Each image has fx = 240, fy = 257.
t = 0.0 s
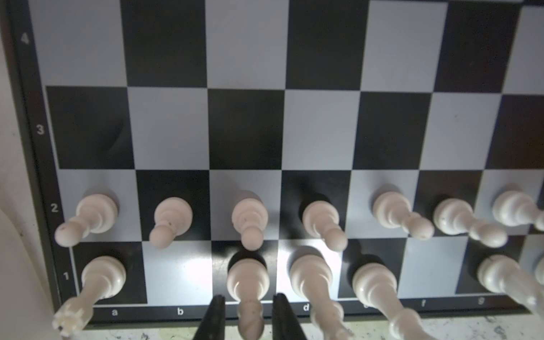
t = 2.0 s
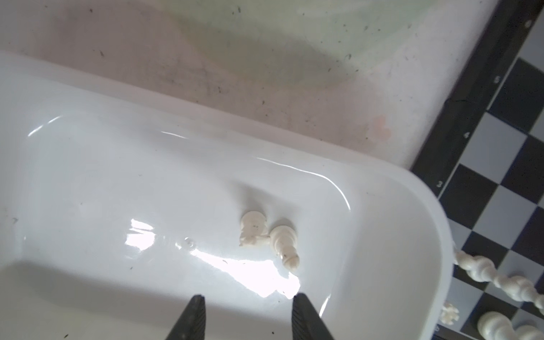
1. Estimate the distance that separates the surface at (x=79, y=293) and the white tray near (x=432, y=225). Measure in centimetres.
21.5 cm
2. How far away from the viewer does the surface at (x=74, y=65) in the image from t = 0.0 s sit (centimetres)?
8.8 cm
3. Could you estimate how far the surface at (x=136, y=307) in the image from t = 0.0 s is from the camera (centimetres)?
11.3 cm
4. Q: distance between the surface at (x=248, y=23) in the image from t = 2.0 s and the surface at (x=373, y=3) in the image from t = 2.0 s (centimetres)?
7.8 cm
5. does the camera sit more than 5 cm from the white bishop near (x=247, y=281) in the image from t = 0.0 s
yes
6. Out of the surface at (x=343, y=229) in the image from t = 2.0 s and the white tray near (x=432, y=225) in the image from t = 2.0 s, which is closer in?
the white tray near (x=432, y=225) in the image from t = 2.0 s
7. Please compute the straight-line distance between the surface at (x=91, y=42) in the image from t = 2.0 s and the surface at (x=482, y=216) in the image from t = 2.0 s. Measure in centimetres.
26.6 cm
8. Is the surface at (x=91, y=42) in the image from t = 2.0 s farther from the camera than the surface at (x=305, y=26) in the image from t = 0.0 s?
yes
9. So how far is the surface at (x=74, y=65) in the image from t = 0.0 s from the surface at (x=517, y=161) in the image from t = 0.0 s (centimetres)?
19.7 cm
